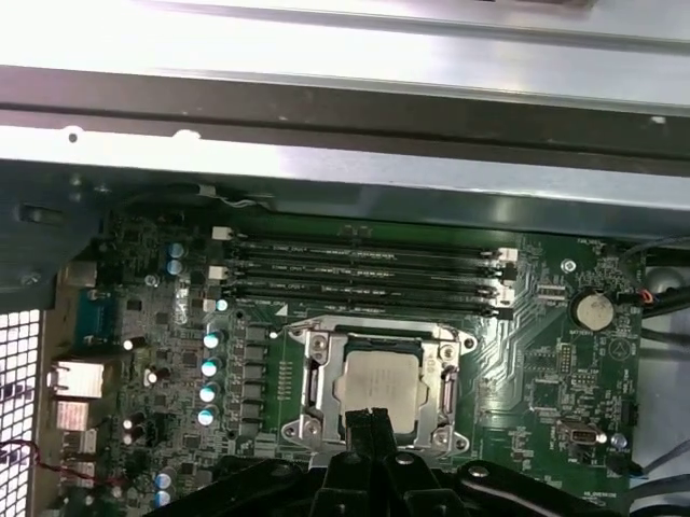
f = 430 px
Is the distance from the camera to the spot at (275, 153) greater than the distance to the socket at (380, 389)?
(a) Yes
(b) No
(b) No
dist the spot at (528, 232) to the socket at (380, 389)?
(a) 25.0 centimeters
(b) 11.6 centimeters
(b) 11.6 centimeters
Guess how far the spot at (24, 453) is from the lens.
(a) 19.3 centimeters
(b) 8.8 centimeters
(a) 19.3 centimeters
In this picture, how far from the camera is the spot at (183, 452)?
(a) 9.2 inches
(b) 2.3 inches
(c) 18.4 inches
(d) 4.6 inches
(a) 9.2 inches
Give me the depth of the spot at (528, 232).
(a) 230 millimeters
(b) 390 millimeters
(a) 230 millimeters
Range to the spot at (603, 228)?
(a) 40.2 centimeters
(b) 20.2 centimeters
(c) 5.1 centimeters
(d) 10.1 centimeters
(b) 20.2 centimeters
